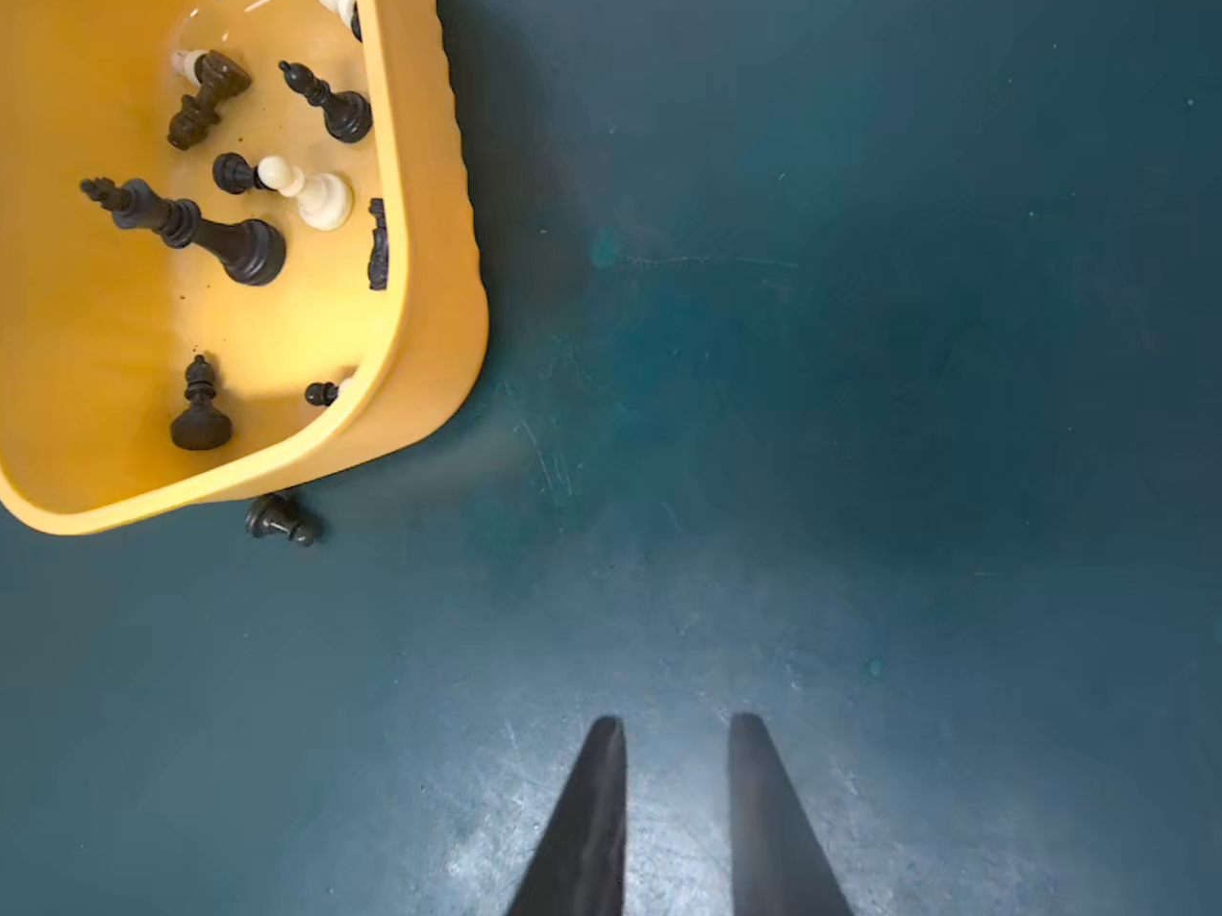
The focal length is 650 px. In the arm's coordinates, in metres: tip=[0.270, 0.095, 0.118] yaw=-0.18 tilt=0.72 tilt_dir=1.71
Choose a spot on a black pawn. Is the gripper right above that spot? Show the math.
Black pawn: at (205, 429)
Spot straight below the gripper: (755, 648)
Offset right in the image: about -0.210 m
Offset up in the image: about 0.070 m
Image right, in the arm's axes = (cos(yaw), sin(yaw)) = (cos(-0.18), sin(-0.18)) = (0.984, -0.179)
Image up, in the arm's axes = (-sin(yaw), cos(yaw)) = (0.179, 0.984)
Move = offset right * image right + offset up * image up = -0.210 * (0.984, -0.179) + 0.070 * (0.179, 0.984) = (-0.194, 0.106) m
New position = tip + move = (0.270, 0.095) + (-0.194, 0.106) = (0.076, 0.201) m
Length of the move = sqrt((-0.194)^2 + 0.106^2) = 0.221 m
Lined up (within 0.02 m)? 0.221 >= 0.02, so no
